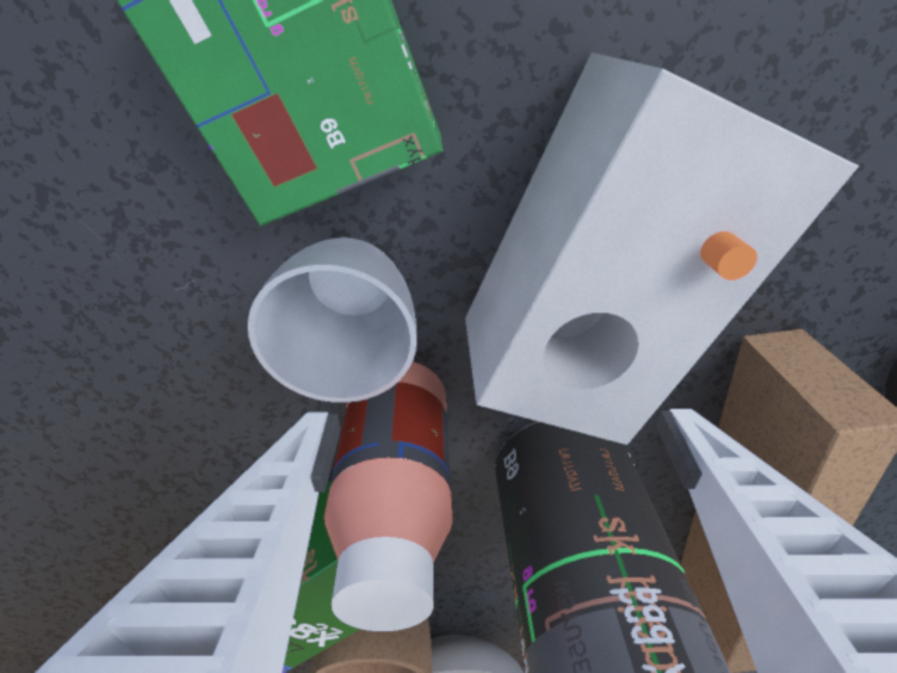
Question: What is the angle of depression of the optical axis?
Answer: 56 deg

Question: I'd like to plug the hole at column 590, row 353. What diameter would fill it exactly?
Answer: 2.9 cm

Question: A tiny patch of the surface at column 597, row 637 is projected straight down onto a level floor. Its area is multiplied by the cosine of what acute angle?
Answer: 90 deg

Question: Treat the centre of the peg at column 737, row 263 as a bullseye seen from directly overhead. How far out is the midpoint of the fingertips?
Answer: 6.7 cm

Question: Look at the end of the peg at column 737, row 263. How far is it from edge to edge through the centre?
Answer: 0.9 cm

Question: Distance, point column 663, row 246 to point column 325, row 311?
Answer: 12.2 cm

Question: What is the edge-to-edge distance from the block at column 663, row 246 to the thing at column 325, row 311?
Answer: 2.3 cm

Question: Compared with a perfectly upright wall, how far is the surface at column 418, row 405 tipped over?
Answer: 0 deg

